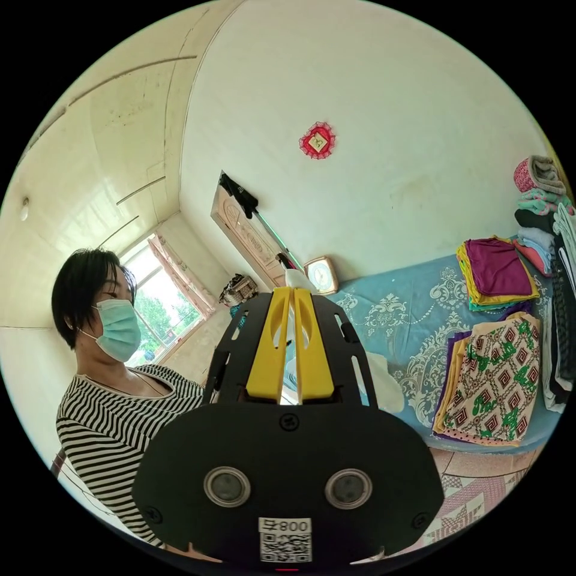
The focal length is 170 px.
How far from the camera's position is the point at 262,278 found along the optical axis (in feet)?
8.852

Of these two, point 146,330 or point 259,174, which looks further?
point 146,330

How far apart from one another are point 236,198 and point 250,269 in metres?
1.317

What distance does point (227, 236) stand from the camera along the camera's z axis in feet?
8.154

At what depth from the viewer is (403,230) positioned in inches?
35.72

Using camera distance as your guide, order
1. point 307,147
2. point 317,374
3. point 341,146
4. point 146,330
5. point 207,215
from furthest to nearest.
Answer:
point 146,330 > point 207,215 > point 307,147 > point 341,146 > point 317,374

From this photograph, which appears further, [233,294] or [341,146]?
[233,294]

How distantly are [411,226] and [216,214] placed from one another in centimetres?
259.6

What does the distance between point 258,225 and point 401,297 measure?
159.1cm

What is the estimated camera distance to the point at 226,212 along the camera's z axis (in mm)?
2145

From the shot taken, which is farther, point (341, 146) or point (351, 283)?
point (351, 283)

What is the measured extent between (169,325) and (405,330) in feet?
12.791

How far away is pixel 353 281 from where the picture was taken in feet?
4.715

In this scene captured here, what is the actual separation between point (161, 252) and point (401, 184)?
384.2 cm

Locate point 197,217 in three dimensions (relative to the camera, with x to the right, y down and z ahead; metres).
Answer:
(-1.745, -1.440, 2.715)

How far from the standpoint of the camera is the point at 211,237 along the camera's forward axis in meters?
2.906

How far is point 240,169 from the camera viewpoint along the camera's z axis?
1365 mm

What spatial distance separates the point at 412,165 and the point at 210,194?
233.9 cm

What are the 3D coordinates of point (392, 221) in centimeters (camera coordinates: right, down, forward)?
(66.7, -47.1, 92.5)

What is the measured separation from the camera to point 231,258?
2.949 metres

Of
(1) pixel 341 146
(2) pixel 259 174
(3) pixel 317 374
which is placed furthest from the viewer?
(2) pixel 259 174

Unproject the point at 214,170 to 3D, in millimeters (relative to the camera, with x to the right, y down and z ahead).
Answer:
(-904, -1469, 1580)

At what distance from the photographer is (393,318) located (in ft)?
2.616
